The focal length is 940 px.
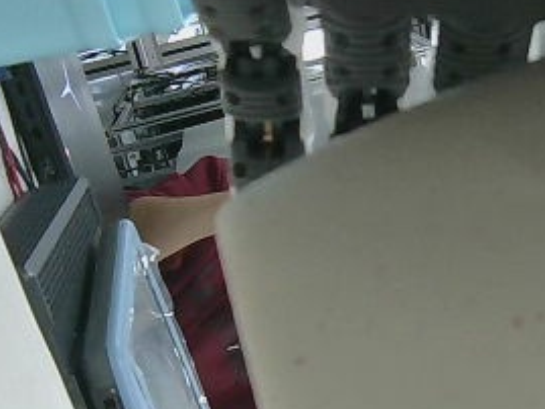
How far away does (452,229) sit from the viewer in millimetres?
109

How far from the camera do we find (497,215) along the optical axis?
0.354 ft

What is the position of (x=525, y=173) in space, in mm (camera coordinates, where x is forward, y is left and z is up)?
(108, -30, 4)

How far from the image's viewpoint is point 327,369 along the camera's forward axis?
11.3 cm

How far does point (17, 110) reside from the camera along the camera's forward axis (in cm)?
89.1

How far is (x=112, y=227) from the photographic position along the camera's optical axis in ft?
2.620

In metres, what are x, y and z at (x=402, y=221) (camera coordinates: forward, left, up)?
(0.112, -0.016, -0.002)

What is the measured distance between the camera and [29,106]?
2.943ft

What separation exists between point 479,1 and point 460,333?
3.8cm

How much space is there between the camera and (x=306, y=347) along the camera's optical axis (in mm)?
114

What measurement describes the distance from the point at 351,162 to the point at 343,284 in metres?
0.016

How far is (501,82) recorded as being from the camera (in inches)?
4.61

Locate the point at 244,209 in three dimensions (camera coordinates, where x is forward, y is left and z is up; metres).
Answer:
(0.124, 0.004, -0.001)

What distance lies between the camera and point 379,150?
0.119 metres
